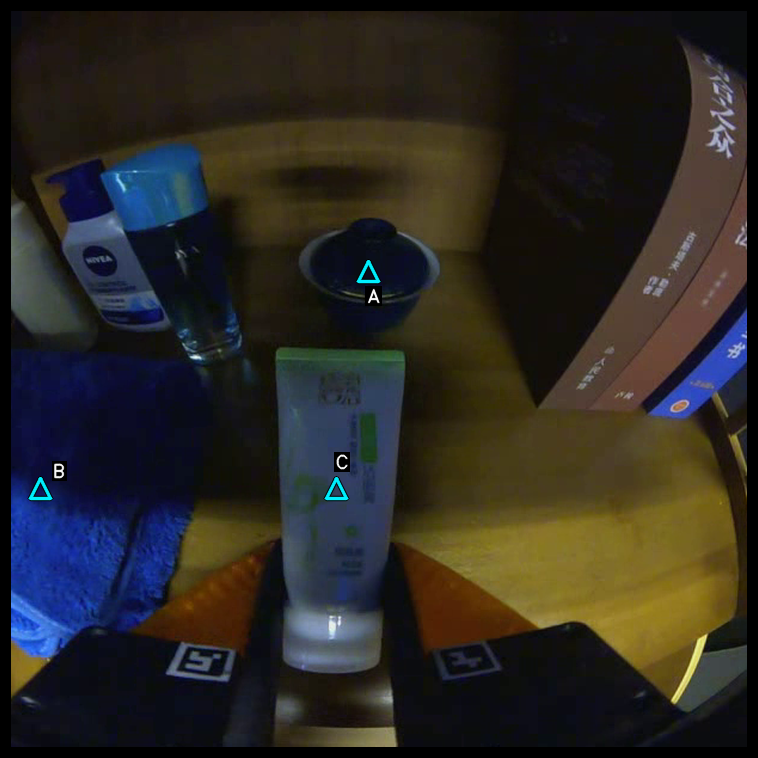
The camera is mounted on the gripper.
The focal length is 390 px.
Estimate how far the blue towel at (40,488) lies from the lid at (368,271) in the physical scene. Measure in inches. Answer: Approximately 7.0 inches.
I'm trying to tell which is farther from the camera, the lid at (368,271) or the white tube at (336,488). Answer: I'd go with the lid.
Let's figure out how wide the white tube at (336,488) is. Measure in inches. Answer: About 1.3 inches.
